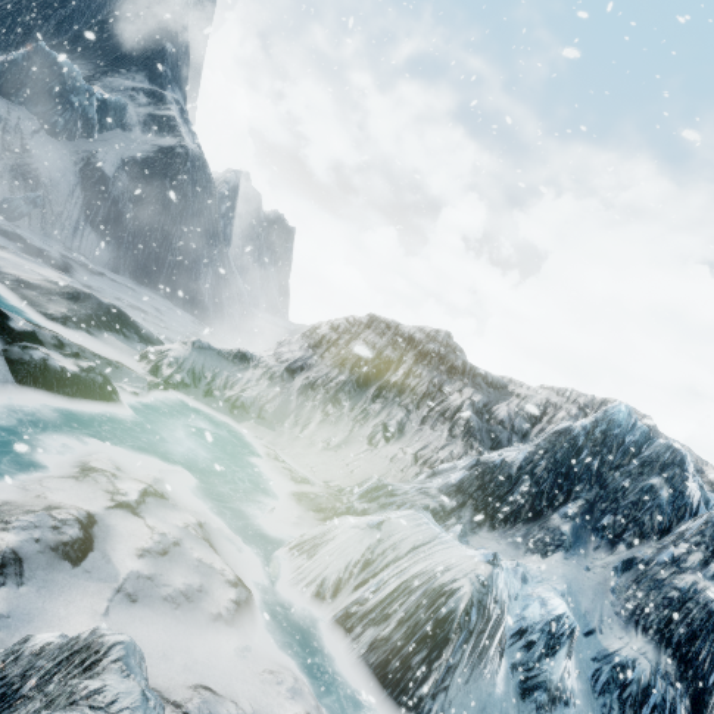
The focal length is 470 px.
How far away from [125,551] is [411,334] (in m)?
12.3

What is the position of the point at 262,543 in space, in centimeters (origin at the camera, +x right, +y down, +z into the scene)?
(-139, 277, 673)

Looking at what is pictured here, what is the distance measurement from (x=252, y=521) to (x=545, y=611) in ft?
14.5

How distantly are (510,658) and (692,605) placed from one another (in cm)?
411

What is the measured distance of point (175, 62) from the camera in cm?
4468

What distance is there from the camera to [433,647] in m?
4.89

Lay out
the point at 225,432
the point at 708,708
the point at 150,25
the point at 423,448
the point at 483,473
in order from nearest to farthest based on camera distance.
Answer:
the point at 708,708
the point at 483,473
the point at 225,432
the point at 423,448
the point at 150,25

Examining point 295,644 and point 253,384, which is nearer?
point 295,644

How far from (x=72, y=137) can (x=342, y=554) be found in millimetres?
33413

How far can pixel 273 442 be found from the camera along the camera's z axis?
11.6 m

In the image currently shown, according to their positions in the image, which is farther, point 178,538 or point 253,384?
point 253,384

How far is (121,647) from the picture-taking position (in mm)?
2073

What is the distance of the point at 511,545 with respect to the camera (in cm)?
863

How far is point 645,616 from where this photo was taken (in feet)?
25.3

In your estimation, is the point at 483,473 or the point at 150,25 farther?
the point at 150,25

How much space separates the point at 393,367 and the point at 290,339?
149 inches

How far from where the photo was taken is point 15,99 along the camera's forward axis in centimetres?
2757

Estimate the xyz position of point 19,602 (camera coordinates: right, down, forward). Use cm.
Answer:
(-244, 179, 321)

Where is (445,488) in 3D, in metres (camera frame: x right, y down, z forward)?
(1.81, 2.74, 9.70)

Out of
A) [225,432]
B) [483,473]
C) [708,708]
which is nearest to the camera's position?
[708,708]

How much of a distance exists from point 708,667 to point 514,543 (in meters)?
3.10

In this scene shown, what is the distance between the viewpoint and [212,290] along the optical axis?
34.2 metres

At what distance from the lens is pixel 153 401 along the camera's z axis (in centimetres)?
998
